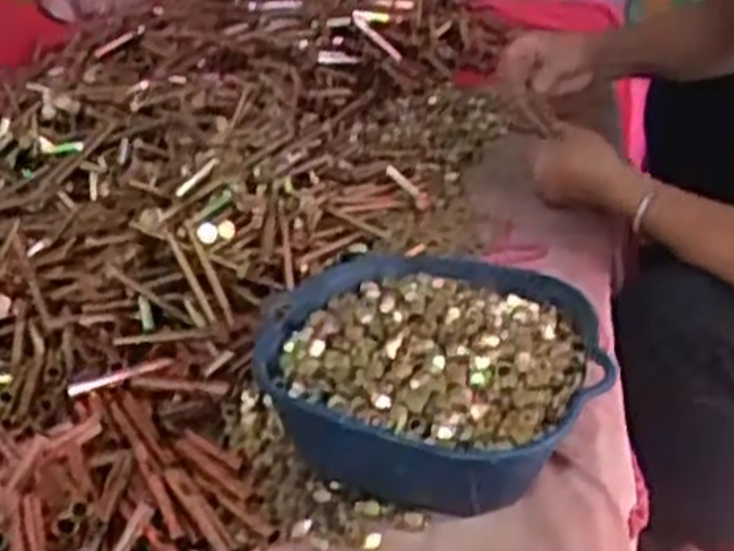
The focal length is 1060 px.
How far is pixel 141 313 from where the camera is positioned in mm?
887

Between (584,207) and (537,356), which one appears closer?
(537,356)

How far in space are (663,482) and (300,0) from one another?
88.4 centimetres

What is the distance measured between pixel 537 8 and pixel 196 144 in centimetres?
77.4

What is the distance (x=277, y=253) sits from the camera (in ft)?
2.968

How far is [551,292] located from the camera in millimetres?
769

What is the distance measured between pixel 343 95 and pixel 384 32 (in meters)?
0.198

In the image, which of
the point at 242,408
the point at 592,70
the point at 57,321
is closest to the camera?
the point at 242,408

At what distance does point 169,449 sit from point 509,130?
0.691 metres

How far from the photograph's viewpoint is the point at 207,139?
103.8cm

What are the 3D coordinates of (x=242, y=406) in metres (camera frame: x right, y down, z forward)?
(-0.092, 0.097, 0.789)

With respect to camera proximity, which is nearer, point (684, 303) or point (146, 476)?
point (146, 476)

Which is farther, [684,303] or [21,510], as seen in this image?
[684,303]

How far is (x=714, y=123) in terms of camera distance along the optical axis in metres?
1.341

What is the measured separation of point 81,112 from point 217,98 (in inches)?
7.06

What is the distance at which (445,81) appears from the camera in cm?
141.9

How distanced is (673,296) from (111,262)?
48.2cm

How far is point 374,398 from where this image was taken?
0.658 metres

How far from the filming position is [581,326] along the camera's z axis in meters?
0.739

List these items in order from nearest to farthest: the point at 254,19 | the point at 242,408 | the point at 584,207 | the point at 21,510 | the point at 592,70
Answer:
the point at 21,510, the point at 242,408, the point at 584,207, the point at 592,70, the point at 254,19

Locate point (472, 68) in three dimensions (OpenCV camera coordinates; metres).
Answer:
(0.141, -0.276, 1.410)

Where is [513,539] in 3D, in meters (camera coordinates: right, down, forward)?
(0.089, 0.160, 0.644)

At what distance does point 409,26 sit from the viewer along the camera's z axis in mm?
1493
